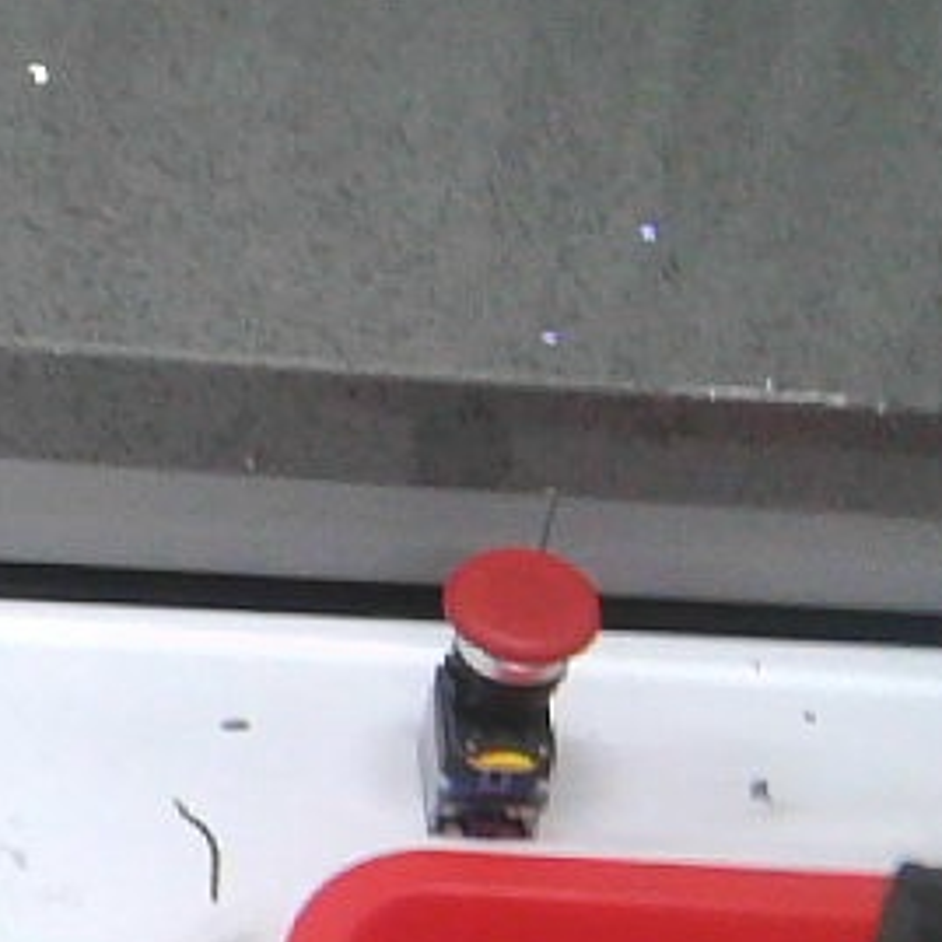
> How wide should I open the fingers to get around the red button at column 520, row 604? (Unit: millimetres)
37 mm
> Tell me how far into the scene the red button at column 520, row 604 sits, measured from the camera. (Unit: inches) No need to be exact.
17 in
